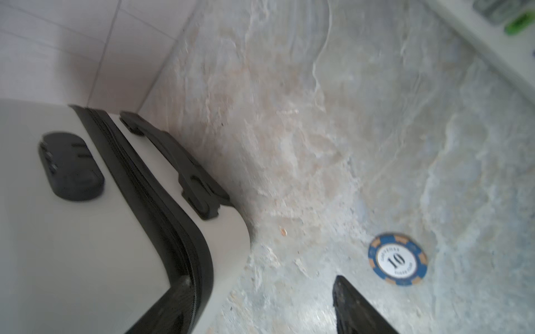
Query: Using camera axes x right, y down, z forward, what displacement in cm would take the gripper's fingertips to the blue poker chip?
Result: (12.0, 1.4, 6.4)
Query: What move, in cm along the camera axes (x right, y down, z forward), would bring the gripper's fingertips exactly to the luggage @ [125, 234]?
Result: (-10.3, -1.0, 5.2)
